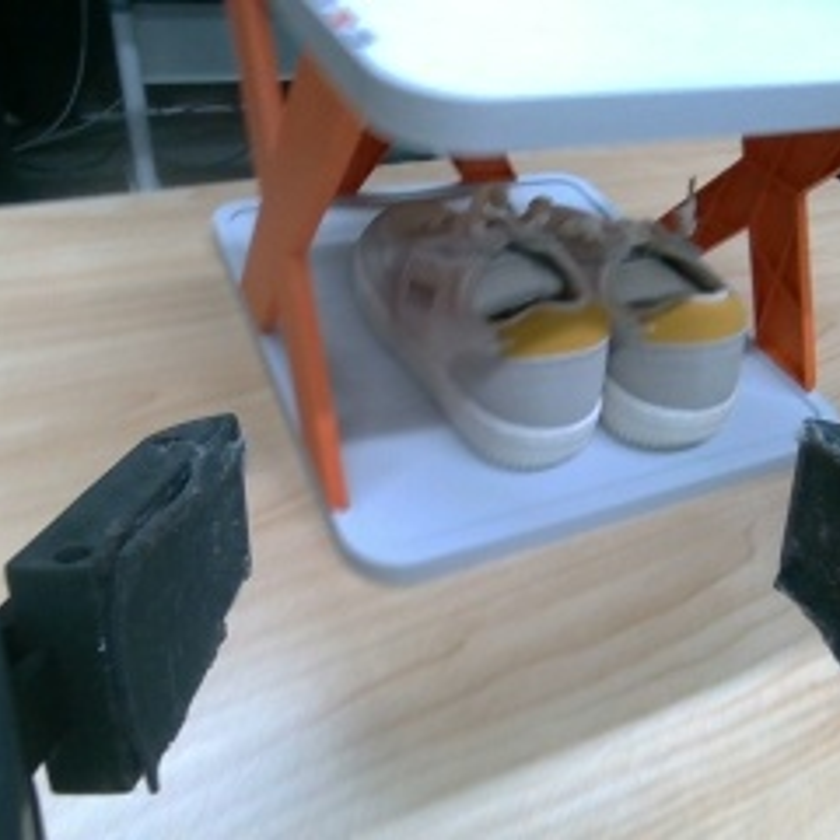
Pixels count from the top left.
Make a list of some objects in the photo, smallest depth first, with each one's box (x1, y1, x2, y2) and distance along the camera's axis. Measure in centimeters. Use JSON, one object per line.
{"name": "beige sneaker", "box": [354, 186, 609, 469], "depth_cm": 28.5}
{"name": "beige sneaker", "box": [522, 200, 749, 448], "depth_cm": 29.3}

